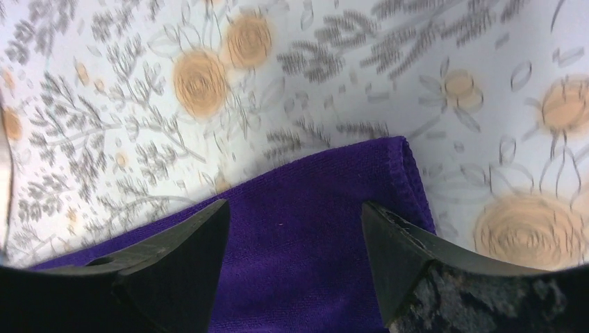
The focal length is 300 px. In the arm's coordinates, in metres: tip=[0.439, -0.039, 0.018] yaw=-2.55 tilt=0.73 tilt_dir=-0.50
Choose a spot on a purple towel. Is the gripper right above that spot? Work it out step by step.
Purple towel: pixel (295, 284)
Where the gripper would land: (304, 197)
Gap right in the picture ≈ -0.007 m
Gap up in the picture ≈ -0.055 m
Picture right, in the arm's axes = (cos(yaw), sin(yaw)) = (cos(-2.55), sin(-2.55)) = (-0.830, -0.558)
Picture up, in the arm's axes = (-sin(yaw), cos(yaw)) = (0.558, -0.830)
Move = gap right × picture right + gap up × picture up = -0.007 × (-0.830, -0.558) + (-0.055) × (0.558, -0.830) = (-0.025, 0.050) m
Target = tip + move = (0.439, -0.039) + (-0.025, 0.050) = (0.414, 0.011) m
Distance to move = √((-0.025)² + 0.050²) = 0.056 m
Lined up (within 0.02 m)? 0.056 ≥ 0.02, so no
